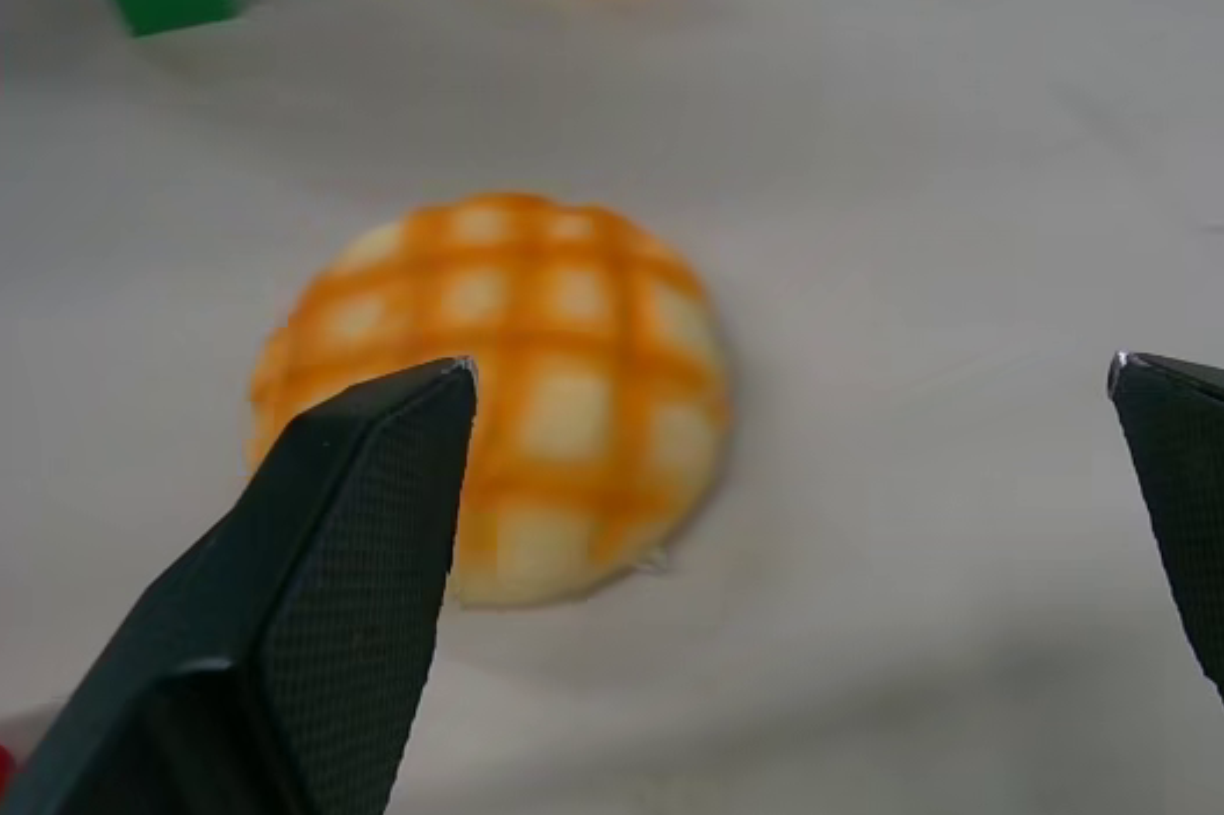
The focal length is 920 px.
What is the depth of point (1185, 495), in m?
0.087
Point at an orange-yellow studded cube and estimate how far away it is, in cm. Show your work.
Location: (584, 319)
Edges: (326, 269), (694, 508)
Apparent size = √((694 - 326)² + (508 - 269)²) = 439 px
Real size ≈ 8.9 cm
Depth = focal length · real size / apparent size = 920 · 8.9 / 439 = 18.7 cm
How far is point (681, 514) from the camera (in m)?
0.179
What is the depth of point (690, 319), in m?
0.194
